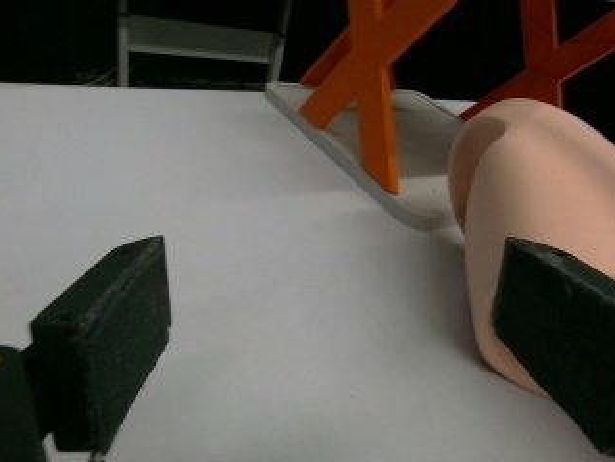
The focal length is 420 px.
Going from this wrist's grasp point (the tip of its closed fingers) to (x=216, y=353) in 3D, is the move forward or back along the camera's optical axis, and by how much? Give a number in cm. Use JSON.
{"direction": "forward", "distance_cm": 6.4}

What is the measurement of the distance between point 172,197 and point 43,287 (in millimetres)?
97

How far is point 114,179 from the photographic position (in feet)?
0.856

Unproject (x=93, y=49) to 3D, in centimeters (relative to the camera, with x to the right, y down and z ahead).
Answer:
(-100.3, -84.9, 191.3)

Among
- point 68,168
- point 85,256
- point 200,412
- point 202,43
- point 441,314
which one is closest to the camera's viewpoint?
point 200,412

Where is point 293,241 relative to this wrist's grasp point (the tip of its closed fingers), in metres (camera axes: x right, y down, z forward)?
(-0.015, -0.001, 0.142)

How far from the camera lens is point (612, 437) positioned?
0.231 ft

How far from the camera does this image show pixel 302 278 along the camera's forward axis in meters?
0.231

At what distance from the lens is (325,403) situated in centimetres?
17.2

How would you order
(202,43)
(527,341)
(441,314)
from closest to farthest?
(527,341)
(441,314)
(202,43)

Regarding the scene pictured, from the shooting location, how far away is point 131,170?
0.898 ft

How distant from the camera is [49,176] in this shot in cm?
24.8

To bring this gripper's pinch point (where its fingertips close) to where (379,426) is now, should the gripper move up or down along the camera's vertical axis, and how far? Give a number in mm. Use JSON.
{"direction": "down", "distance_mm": 72}

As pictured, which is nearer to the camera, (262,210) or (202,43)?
(262,210)

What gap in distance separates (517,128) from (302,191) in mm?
146

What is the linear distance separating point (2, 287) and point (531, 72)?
49.0 cm

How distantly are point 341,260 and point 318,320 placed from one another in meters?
0.053

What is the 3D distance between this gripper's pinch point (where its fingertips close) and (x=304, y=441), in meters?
0.084

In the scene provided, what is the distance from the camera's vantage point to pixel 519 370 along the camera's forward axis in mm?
201

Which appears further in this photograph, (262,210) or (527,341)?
(262,210)

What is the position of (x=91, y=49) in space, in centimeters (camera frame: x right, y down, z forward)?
(-101.2, -85.0, 191.3)

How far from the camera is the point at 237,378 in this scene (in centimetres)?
17.1

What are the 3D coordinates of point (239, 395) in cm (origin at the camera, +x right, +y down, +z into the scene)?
(-2.7, 6.6, 16.5)

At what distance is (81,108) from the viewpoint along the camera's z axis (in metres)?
0.328

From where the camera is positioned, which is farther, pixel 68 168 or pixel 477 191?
pixel 68 168

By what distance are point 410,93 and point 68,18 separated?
1.248 m
